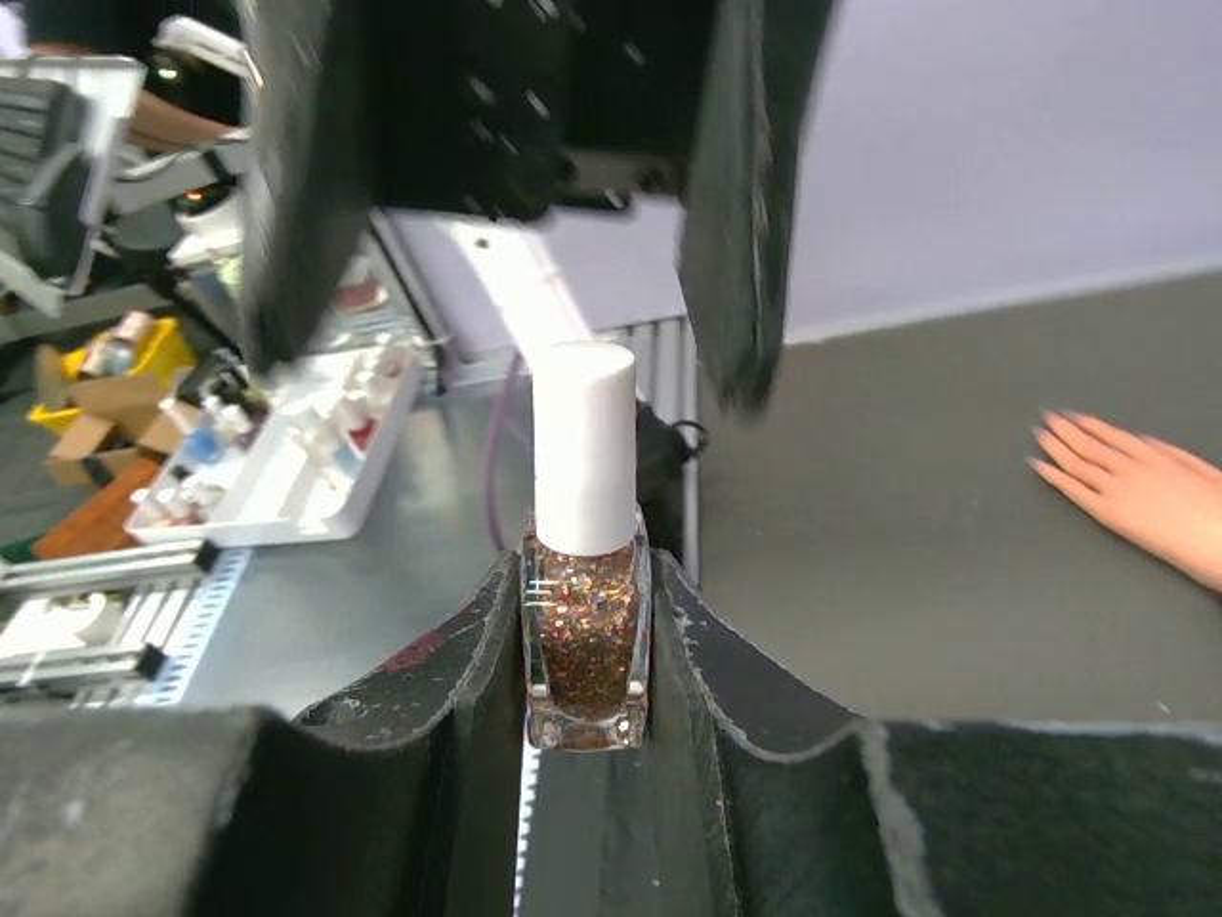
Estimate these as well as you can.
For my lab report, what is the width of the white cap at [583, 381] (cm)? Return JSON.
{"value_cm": 1.5}
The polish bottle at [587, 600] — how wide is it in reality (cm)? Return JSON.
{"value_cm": 2.1}
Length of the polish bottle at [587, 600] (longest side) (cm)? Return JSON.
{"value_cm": 6.6}
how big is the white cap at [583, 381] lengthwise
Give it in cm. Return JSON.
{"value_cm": 3.2}
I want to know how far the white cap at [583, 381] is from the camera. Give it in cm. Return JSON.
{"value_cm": 10.3}
